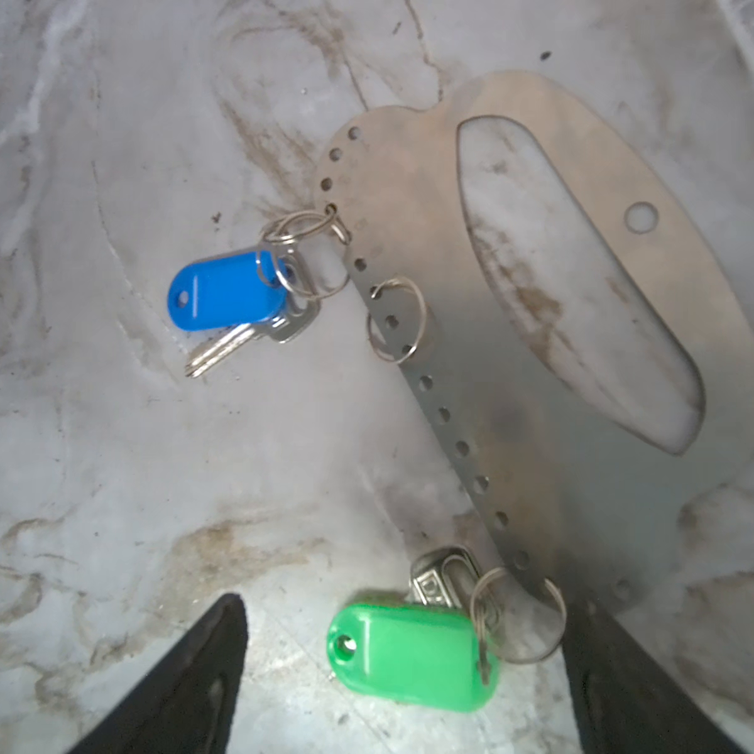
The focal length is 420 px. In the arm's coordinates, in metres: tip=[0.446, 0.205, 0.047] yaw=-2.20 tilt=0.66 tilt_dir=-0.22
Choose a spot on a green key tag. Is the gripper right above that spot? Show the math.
Green key tag: pixel (403, 653)
Going straight down, the gripper lands at: (427, 573)
Offset right in the image ≈ -0.006 m
Offset up in the image ≈ -0.018 m
Image right, in the arm's axes = (cos(yaw), sin(yaw)) = (cos(-2.20), sin(-2.20)) = (-0.589, -0.808)
Image up, in the arm's axes = (-sin(yaw), cos(yaw)) = (0.808, -0.589)
Move = offset right × image right + offset up × image up = -0.006 × (-0.589, -0.808) + (-0.018) × (0.808, -0.589) = (-0.011, 0.015) m
Target = tip + move = (0.446, 0.205) + (-0.011, 0.015) = (0.435, 0.220) m
Length of the move = √((-0.011)² + 0.015²) = 0.019 m
Lined up (within 0.02 m)? 0.019 < 0.02, so yes
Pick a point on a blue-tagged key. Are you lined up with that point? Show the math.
Blue-tagged key: pixel (219, 294)
Going straight down, the gripper lands at: (427, 573)
Offset right in the image ≈ -0.069 m
Offset up in the image ≈ 0.081 m
Image right, in the arm's axes = (cos(yaw), sin(yaw)) = (cos(-2.20), sin(-2.20)) = (-0.589, -0.808)
Image up, in the arm's axes = (-sin(yaw), cos(yaw)) = (0.808, -0.589)
Move = offset right × image right + offset up × image up = -0.069 × (-0.589, -0.808) + 0.081 × (0.808, -0.589) = (0.106, 0.008) m
Target = tip + move = (0.446, 0.205) + (0.106, 0.008) = (0.552, 0.213) m
Length of the move = √(0.106² + 0.008²) = 0.106 m
Lined up (within 0.02 m)? 0.106 ≥ 0.02, so no
